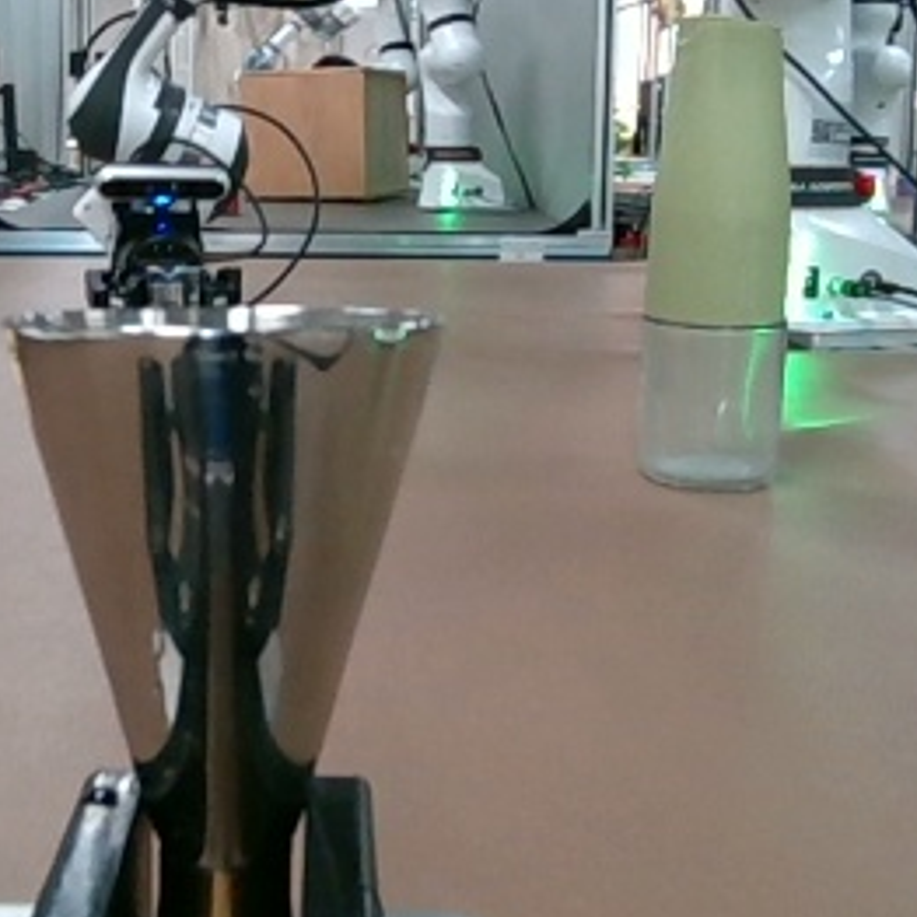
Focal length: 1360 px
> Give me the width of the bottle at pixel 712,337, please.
0.068 metres
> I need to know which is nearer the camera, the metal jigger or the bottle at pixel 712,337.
The metal jigger
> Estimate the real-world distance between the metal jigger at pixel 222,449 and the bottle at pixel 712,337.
0.594 metres
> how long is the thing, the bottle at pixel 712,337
0.231 metres
